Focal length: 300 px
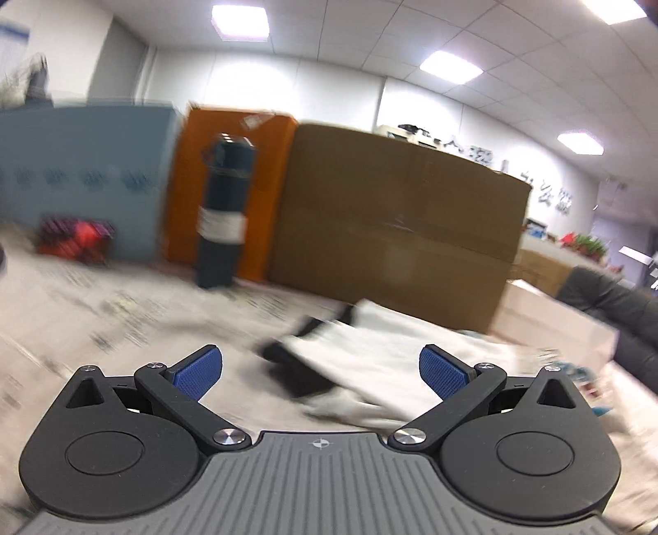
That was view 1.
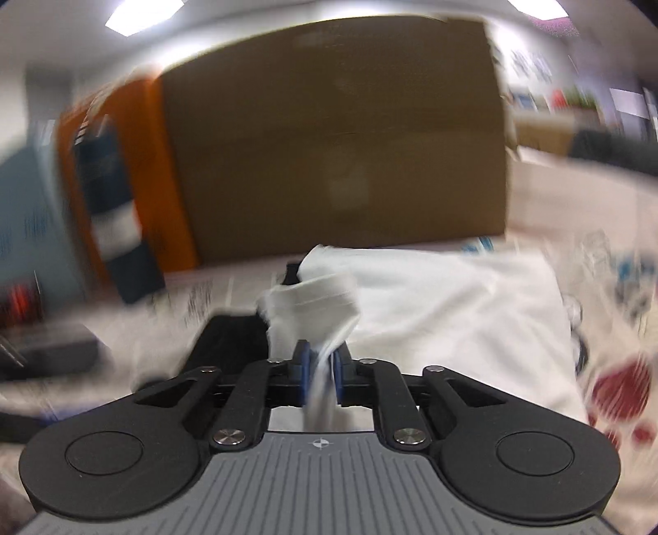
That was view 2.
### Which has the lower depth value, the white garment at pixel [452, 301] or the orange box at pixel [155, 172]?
The white garment

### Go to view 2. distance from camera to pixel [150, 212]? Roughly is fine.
About 14 inches

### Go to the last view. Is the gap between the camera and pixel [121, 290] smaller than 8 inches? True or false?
False

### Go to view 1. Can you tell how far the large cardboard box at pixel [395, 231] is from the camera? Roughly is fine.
About 19 inches

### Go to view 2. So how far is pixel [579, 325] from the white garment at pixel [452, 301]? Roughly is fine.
About 4 inches

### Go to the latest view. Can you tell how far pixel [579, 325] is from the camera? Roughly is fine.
About 6 inches

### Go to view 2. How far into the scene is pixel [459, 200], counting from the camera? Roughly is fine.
About 13 inches

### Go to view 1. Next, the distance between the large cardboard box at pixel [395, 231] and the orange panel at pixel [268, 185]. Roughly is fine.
About 8 inches

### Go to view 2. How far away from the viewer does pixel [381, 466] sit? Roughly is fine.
About 2 inches

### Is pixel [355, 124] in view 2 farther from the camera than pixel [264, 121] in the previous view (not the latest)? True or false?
False

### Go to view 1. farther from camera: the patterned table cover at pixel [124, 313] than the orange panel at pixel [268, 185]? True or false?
False

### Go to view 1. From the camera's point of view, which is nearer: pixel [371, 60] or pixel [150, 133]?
Pixel [150, 133]

